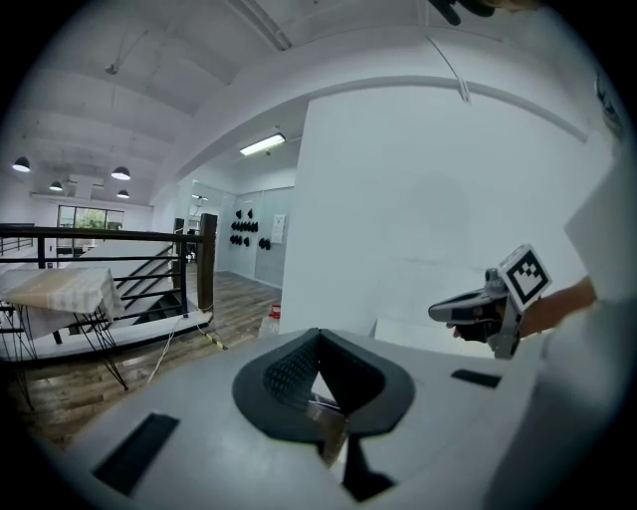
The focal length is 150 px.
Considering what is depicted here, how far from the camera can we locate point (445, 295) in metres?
0.550

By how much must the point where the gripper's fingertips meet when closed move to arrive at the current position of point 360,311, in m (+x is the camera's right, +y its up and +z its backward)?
(0.204, -0.231, -0.601)

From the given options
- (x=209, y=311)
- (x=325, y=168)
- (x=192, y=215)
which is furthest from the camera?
(x=192, y=215)

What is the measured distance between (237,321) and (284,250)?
2.029 meters

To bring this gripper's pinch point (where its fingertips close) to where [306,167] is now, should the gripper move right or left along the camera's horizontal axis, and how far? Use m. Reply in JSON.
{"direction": "left", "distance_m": 0.083}

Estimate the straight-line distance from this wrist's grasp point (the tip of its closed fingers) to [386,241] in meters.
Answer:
0.647

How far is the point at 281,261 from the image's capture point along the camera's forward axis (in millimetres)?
3561

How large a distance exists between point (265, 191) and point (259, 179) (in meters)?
0.465

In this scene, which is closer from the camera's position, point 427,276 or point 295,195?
point 427,276

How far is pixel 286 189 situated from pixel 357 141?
3097mm

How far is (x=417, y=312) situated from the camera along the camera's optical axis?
1.968 ft

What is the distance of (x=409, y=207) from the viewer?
0.619 metres

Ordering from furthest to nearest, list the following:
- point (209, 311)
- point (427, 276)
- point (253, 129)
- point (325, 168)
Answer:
point (209, 311) > point (253, 129) > point (325, 168) > point (427, 276)

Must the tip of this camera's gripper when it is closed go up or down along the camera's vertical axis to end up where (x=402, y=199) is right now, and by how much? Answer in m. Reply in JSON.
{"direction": "up", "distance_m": 0.311}

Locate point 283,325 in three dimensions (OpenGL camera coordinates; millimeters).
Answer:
(-228, -460, -910)

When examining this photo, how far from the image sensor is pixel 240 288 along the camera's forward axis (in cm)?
306.4

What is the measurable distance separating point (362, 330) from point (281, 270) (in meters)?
3.072

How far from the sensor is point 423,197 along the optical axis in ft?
1.937

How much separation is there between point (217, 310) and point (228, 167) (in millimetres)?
4071

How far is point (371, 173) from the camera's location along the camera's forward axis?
688 millimetres

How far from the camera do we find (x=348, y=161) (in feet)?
2.411

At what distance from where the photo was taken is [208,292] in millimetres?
1573

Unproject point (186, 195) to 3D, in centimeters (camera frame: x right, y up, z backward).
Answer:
(-342.2, 153.0, -302.3)

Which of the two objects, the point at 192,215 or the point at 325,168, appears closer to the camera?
the point at 325,168

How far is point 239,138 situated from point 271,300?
2.593 m

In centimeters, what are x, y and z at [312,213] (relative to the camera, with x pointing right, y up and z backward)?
(-3.5, 23.0, -82.6)

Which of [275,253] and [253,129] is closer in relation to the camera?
[253,129]
